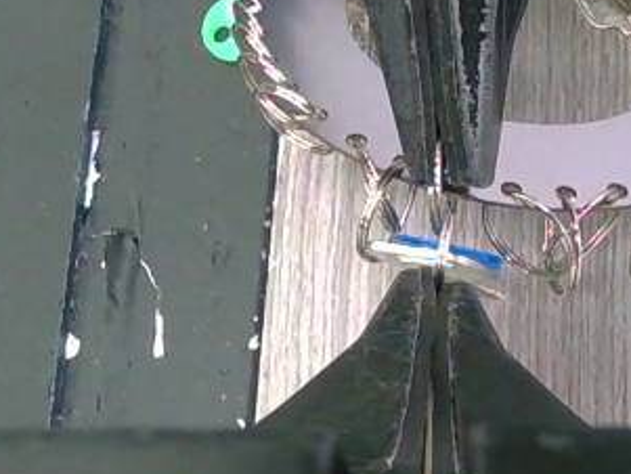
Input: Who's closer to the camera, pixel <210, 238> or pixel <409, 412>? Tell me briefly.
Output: Should be pixel <409, 412>.
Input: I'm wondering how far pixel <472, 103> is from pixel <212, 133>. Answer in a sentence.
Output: I'd say 14.2 centimetres.
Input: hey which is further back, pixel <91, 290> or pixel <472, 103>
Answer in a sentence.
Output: Pixel <91, 290> is deeper.
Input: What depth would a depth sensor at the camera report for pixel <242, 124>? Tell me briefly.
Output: Estimated at 26.4 centimetres.
